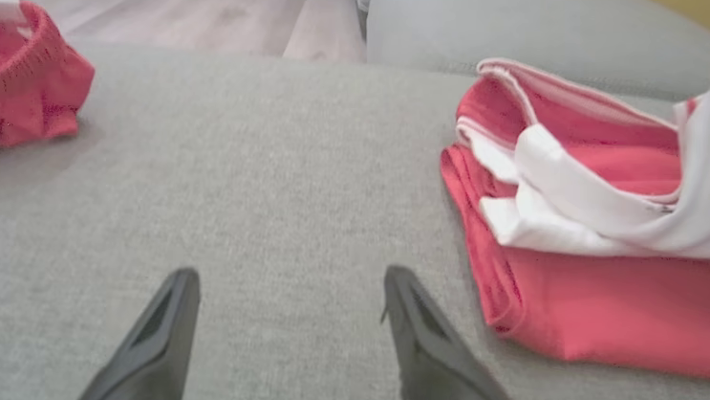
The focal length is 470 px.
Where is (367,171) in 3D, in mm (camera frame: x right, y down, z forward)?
(6, -14, 249)

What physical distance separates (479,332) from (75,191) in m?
0.186

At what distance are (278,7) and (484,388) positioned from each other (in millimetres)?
2202

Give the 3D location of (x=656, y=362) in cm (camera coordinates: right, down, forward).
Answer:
(10.5, 5.7, 17.0)

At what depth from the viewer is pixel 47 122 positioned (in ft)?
0.760

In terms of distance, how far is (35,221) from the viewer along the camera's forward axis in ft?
0.608

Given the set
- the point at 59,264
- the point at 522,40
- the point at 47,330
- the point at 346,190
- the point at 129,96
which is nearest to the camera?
the point at 47,330

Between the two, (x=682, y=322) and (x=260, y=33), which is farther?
(x=260, y=33)

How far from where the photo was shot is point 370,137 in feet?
0.928

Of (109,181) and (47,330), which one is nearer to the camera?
(47,330)

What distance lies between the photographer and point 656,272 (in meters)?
0.204

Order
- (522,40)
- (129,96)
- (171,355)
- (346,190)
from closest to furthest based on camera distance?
(171,355) → (346,190) → (129,96) → (522,40)

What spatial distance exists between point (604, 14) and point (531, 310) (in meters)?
0.732

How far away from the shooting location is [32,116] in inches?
8.74

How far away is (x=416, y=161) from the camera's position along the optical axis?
0.265 metres

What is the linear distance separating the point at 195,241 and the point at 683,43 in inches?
30.61

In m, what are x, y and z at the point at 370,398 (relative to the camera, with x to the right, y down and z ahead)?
(0.005, 0.064, 0.147)

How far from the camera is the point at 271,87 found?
337 mm

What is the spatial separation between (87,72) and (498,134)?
0.220m

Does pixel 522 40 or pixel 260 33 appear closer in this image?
pixel 522 40

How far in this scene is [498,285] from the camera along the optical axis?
0.182 m

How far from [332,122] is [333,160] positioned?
47 millimetres

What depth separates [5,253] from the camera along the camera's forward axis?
16.9cm
